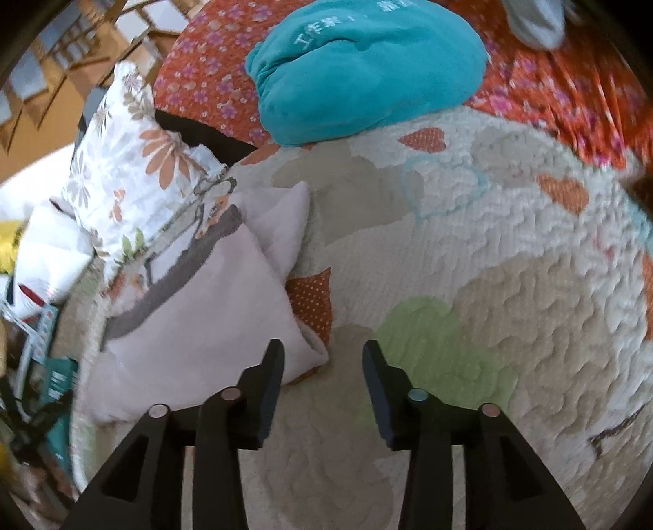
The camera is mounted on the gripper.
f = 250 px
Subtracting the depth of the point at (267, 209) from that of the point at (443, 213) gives -10.0 centimetres.
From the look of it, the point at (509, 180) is 16.8 centimetres from the camera.
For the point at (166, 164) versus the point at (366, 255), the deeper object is the point at (166, 164).
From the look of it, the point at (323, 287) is 20.0 centimetres from the camera.
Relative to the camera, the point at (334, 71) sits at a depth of 22.2 centimetres.
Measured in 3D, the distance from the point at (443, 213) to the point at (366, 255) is 7.6 centimetres.
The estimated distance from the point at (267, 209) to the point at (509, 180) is 26.5 centimetres.
